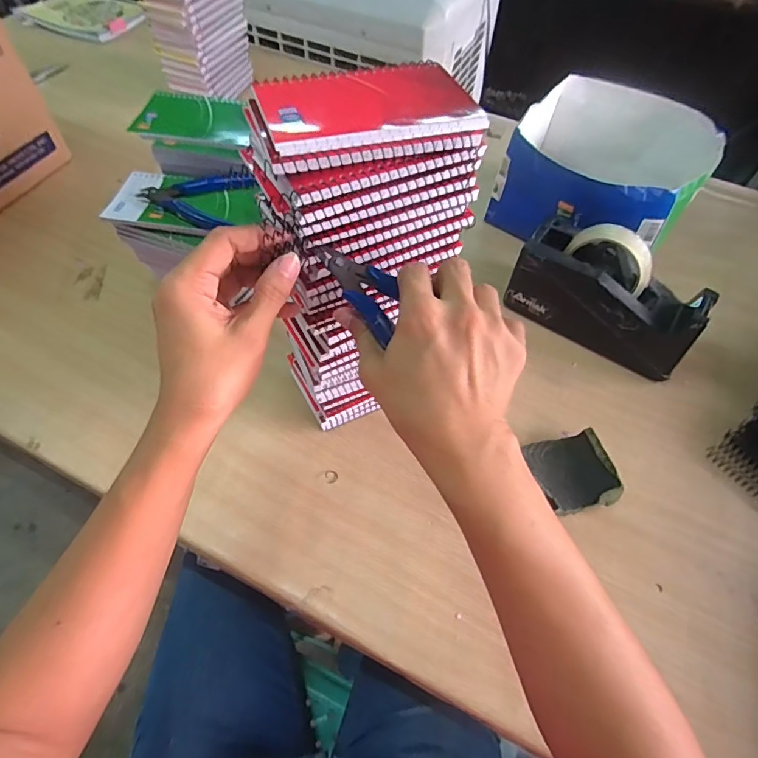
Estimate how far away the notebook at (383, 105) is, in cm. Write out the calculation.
Opposite edges: (263, 122), (470, 95)
Physical size ≈ 12.9 cm
Size in the image = sqrt((470 - 263)^2 + (122 - 95)^2) = 209 px
Focal length ≈ 470 px
Distance = focal length * physical size / size in the image = 470 * 12.9 / 209 = 29.0 cm
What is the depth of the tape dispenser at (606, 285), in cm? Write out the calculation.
Opposite edges: (520, 254), (695, 342)
Physical size ≈ 21.3 cm
Size in the image = sqrt((695 - 520)^2 + (342 - 254)^2) = 196 px
Distance = focal length * physical size / size in the image = 470 * 21.3 / 196 = 51.1 cm
